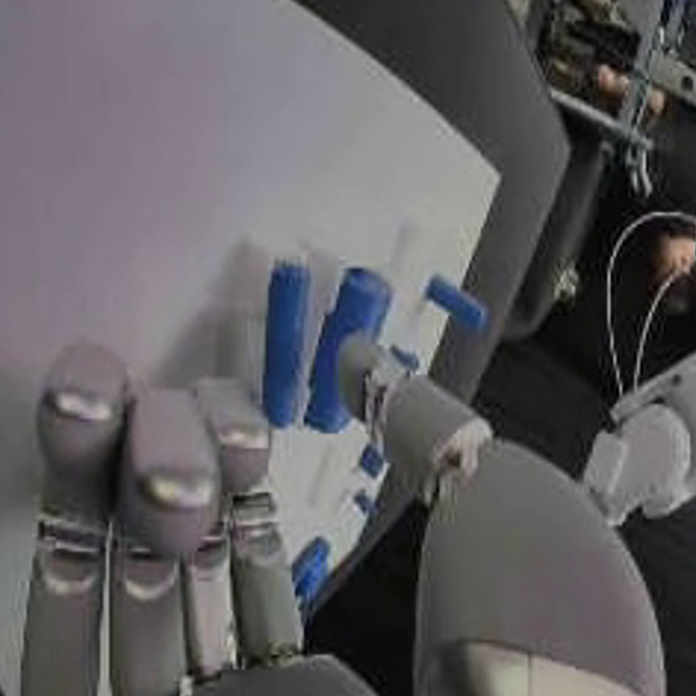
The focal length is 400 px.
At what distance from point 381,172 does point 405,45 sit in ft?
0.157

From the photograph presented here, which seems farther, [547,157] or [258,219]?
[547,157]

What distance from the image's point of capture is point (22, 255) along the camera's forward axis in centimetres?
7.3

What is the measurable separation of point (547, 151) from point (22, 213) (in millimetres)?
528

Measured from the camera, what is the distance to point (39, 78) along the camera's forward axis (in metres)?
0.063

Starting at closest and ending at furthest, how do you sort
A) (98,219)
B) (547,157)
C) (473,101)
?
(98,219) < (473,101) < (547,157)

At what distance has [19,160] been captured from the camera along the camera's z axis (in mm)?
65

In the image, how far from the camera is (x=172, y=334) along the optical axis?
0.122 metres

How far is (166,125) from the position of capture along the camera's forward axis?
93 millimetres

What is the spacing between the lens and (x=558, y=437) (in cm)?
185.1

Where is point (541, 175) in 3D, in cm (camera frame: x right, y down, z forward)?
(24.9, -18.3, 47.3)

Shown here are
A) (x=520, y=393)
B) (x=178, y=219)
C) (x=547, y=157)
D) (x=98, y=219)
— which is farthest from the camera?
(x=520, y=393)

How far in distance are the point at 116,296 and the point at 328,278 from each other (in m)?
0.099

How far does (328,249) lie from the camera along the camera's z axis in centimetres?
17.2

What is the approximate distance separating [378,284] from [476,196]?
169mm

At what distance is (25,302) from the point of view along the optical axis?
0.077 meters

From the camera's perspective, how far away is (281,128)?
0.125m

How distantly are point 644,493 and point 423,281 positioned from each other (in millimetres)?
302

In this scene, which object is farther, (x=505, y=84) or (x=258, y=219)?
(x=505, y=84)

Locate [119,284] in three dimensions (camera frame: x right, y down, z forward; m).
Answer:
(-0.063, -0.016, 0.099)

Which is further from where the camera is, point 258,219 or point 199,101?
point 258,219

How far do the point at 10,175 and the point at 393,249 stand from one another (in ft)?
0.597

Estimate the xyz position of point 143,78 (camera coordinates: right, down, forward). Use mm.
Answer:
(-48, -55, 83)
